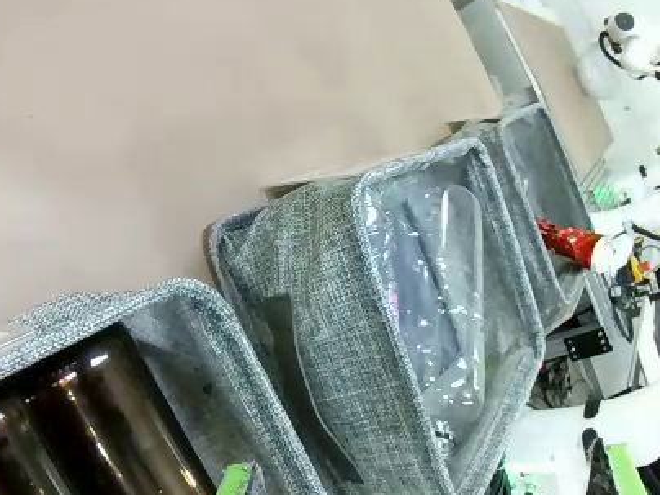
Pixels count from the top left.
How far away from the viewer does pixel 157,97 sit? Measure in m. Leave out the unit. 0.376
How far into the scene is pixel 503,404, counting from the camera? Measure in m. Leave out the unit. 0.464
How much more distant than pixel 353,208 is pixel 487,5? Measure in m. Leave out the unit. 1.257
